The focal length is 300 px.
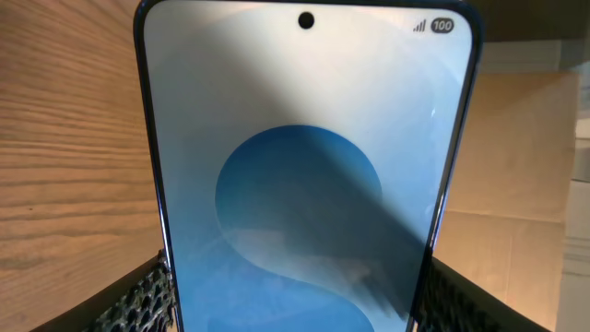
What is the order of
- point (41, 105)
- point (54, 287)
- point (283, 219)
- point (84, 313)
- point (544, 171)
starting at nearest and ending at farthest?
point (84, 313), point (283, 219), point (41, 105), point (54, 287), point (544, 171)

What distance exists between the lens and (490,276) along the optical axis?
2.776 feet

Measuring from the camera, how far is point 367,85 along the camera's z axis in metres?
0.07

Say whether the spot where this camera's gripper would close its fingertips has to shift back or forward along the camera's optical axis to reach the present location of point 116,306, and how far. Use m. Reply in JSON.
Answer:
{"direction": "back", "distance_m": 0.029}

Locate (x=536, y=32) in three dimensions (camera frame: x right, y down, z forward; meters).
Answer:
(0.644, -0.359, 0.796)

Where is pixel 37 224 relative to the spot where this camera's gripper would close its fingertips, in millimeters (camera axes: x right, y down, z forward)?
(-195, 10, 128)

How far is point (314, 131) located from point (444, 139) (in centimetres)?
3.2

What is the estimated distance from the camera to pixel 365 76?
68mm

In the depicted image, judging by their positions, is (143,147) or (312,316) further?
(143,147)

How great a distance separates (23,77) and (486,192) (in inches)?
38.56

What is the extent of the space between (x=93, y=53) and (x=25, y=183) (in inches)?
4.72

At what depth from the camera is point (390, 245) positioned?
0.272ft

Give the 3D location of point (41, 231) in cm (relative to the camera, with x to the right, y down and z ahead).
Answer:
(-19.6, 5.0, 22.7)

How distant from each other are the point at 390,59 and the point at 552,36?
1050 millimetres

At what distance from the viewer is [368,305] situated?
90 millimetres

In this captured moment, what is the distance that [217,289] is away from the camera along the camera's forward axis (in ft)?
0.29

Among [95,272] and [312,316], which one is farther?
[95,272]

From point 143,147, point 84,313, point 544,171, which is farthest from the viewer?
point 544,171

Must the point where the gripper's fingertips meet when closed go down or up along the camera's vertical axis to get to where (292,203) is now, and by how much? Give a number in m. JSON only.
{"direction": "up", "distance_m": 0.024}

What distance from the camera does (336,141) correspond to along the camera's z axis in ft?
0.24

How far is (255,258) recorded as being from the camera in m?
0.09

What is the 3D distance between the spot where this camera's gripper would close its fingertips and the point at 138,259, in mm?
302

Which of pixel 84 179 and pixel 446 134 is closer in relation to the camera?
pixel 446 134

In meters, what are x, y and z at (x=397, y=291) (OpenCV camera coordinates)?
(0.030, 0.037, 0.088)

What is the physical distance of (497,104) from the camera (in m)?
0.83

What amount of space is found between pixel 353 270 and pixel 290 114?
0.05 m
